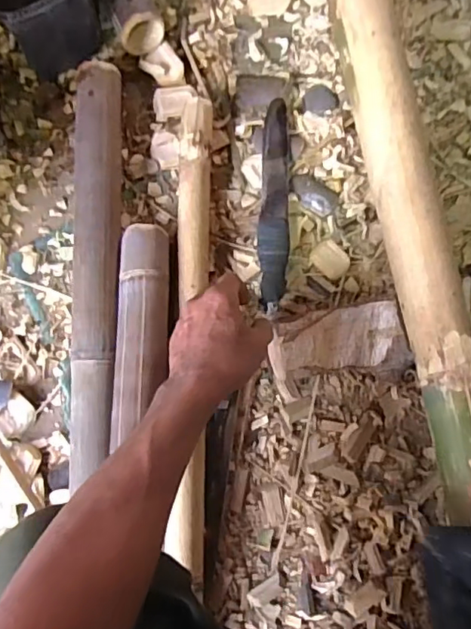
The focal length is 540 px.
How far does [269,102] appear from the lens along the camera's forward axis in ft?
2.315

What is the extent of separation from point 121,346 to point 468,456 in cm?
36.5

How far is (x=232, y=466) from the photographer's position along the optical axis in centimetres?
59.9

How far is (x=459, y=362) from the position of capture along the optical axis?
1.789 feet

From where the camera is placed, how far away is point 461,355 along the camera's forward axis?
1.791 feet

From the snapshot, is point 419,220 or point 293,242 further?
point 293,242

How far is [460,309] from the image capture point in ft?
1.825

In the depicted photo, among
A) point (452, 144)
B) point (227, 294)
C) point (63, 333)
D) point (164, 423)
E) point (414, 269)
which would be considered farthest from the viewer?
point (452, 144)

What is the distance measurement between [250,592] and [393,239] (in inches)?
15.99

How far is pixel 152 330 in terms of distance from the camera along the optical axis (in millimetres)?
577

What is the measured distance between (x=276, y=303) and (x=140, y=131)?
0.279 metres

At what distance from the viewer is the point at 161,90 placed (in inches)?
27.63

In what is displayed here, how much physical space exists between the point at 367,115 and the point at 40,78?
1.346 ft

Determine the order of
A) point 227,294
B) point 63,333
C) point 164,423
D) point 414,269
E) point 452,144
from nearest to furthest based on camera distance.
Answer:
point 164,423 < point 227,294 < point 414,269 < point 63,333 < point 452,144

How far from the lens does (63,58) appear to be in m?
0.677

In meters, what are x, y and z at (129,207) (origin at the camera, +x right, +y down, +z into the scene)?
(-0.130, -0.129, 0.670)

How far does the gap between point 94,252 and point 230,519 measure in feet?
1.093

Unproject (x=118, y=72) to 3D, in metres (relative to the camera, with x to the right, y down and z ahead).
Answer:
(-0.141, -0.290, 0.675)

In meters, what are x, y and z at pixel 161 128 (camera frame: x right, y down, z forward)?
(-0.093, -0.230, 0.696)

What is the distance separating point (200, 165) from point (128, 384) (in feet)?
0.880

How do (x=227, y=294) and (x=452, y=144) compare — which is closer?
(x=227, y=294)

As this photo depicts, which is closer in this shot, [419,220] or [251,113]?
[419,220]

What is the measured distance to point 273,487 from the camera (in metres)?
0.601
